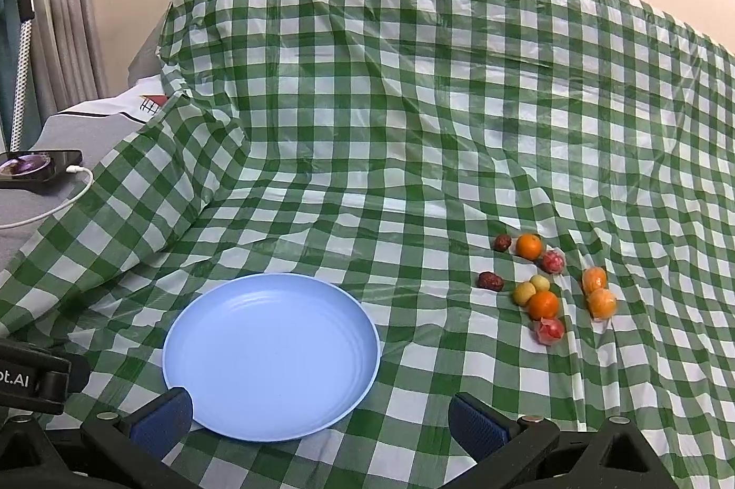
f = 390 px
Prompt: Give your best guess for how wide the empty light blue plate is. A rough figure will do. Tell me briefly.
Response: Roughly 20 cm.

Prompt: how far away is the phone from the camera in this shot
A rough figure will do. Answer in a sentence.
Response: Its depth is about 34 cm.

